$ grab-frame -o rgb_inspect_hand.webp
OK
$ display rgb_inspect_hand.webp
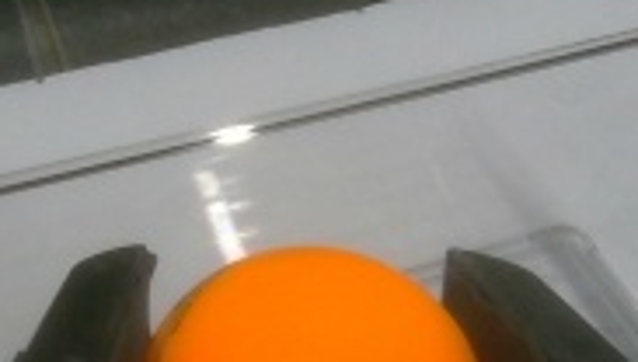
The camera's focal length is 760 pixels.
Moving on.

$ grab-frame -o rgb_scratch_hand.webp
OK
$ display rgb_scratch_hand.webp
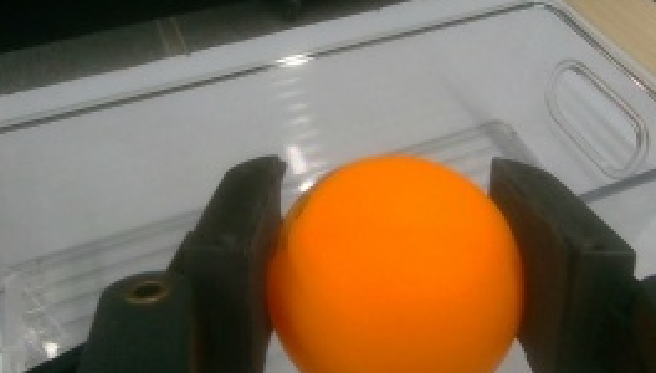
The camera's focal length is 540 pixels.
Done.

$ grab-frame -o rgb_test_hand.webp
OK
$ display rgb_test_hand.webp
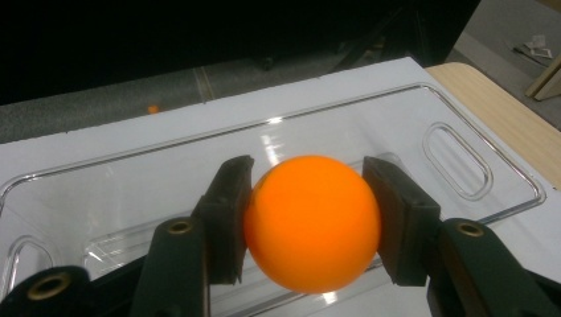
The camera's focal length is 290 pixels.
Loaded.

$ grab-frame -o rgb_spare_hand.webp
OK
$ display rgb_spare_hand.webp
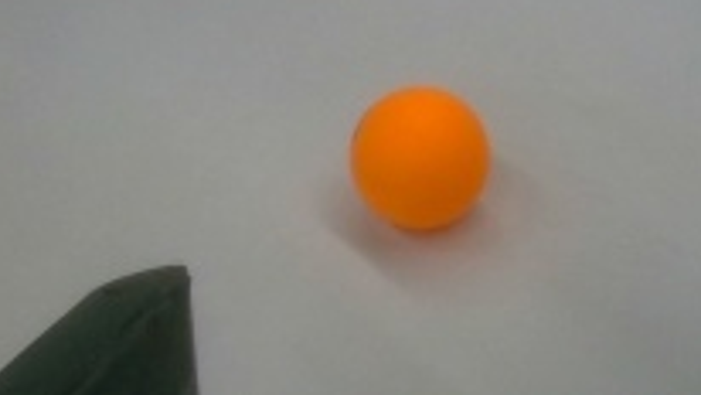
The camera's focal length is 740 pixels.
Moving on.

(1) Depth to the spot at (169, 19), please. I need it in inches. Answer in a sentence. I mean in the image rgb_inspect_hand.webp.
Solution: The distance between the lens and the spot at (169, 19) is 51.1 inches.
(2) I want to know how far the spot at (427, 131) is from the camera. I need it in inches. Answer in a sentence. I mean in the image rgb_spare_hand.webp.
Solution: The spot at (427, 131) has a depth from the camera of 8.0 inches.
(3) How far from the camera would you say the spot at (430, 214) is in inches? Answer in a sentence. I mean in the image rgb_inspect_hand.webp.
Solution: The range from the camera to the spot at (430, 214) is 9.4 inches.
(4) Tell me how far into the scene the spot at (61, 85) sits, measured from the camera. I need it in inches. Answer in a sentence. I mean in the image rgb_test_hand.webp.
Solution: The range from the camera to the spot at (61, 85) is 39.2 inches.
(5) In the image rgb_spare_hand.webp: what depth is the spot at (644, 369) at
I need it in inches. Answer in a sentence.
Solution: The depth of the spot at (644, 369) is 7.5 inches.
